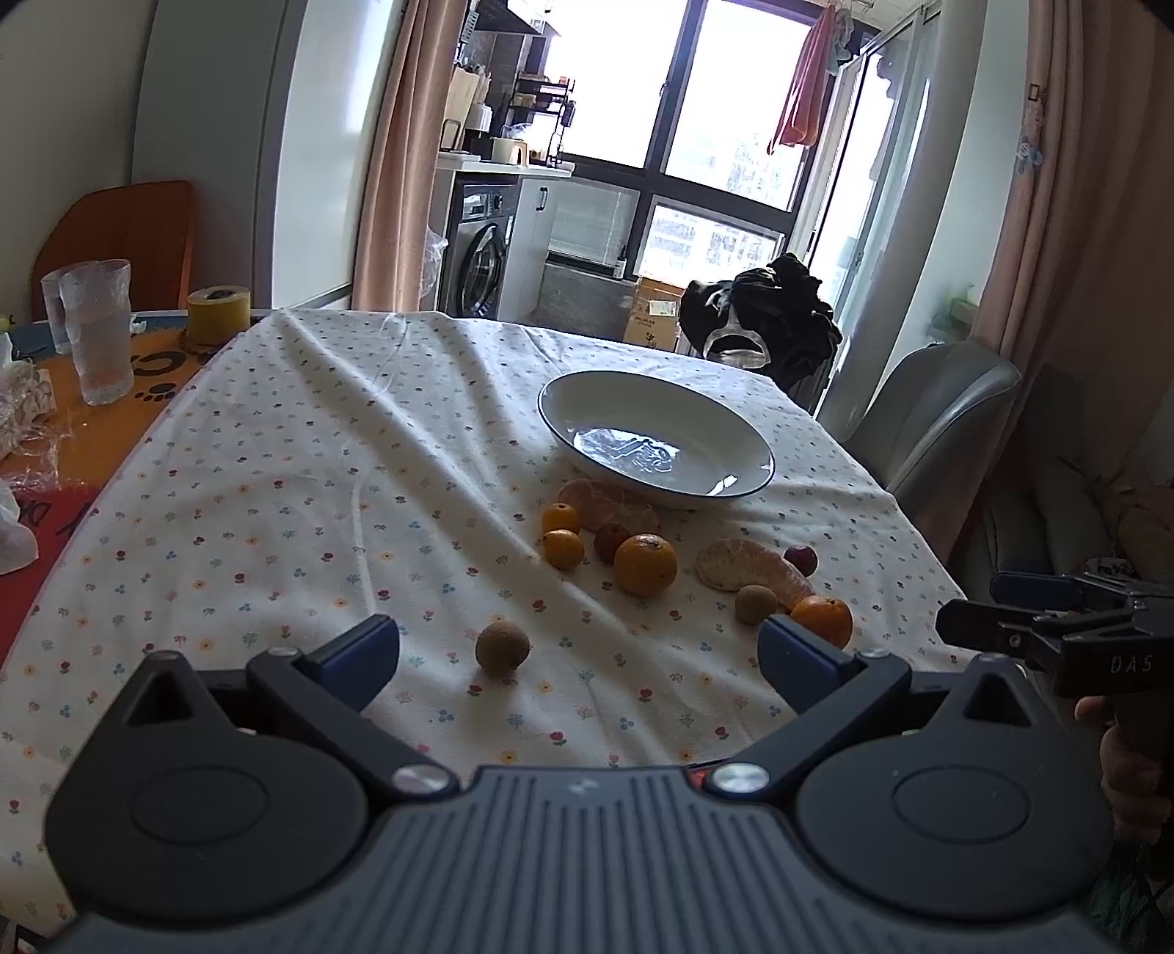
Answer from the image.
If this photo were printed as a transparency, would the yellow tape roll appear on the left or right when viewed face-up? Format: JSON

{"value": "left"}

A list sorted from nearest to farthest from the camera puts the yellow tape roll before the orange at x=646, y=561. Is that order wrong or correct? Format: JSON

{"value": "wrong"}

Suppose a robot must pull the yellow tape roll, not push it, so it lines up with the image centre. Which side of the yellow tape roll should the gripper hold, left or right? Format: JSON

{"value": "right"}

If the only one of the orange at x=646, y=561 and the yellow tape roll left unmoved is the one nearest the lens, is the yellow tape roll left unmoved? Format: JSON

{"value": "no"}

